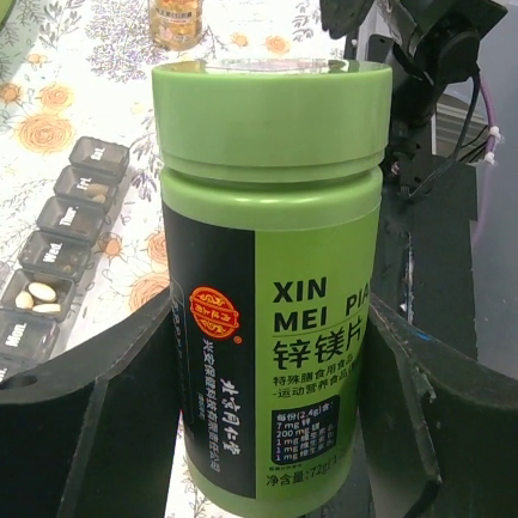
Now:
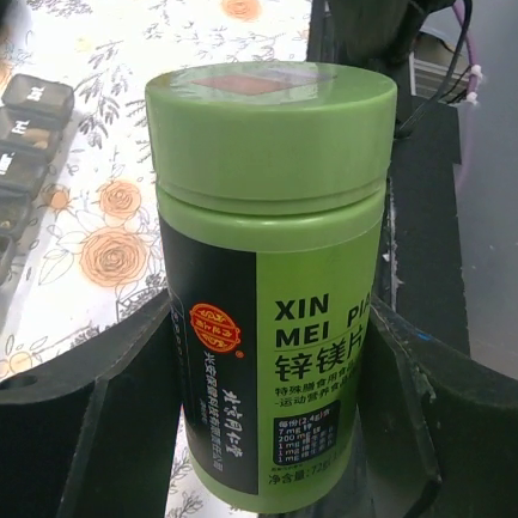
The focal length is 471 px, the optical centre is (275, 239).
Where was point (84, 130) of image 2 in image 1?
[136, 185]
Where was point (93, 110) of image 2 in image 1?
[145, 166]
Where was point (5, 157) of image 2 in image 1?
[70, 210]
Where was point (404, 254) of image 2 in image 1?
[420, 305]
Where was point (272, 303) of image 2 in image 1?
moved
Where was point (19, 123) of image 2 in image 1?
[83, 180]
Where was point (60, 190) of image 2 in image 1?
[114, 238]
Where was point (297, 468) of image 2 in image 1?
moved
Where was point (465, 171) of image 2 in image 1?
[481, 227]
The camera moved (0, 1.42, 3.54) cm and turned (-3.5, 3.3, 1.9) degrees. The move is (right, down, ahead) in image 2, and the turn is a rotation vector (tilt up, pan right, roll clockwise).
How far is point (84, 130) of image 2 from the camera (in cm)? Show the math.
Same point in image 1: (136, 185)
Lens distortion: small
With the camera's turn undone = (136, 185) rotated by (3.5, -3.3, -1.9) degrees = (102, 160)
Shift in y = 160 - 130 = 30 px
Pixels from centre = 160 - 239 = -79 px
Depth = (focal length · move down - pixels from centre · move ahead) / shift = (471 · 1.42 - (-79) · 3.54) / 30 = (668.82 - (-279.66)) / 30 = 948.48 / 30 = 31.6 cm
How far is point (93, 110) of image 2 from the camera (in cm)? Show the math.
Same point in image 1: (145, 166)
Lens distortion: small
With the camera's turn undone = (145, 166) rotated by (3.5, -3.3, -1.9) degrees = (111, 140)
Shift in y = 140 - 110 = 30 px
Pixels from centre = 140 - 239 = -99 px
Depth = (focal length · move down - pixels from centre · move ahead) / shift = (471 · 1.42 - (-99) · 3.54) / 30 = (668.82 - (-350.46)) / 30 = 1019.28 / 30 = 34.0 cm
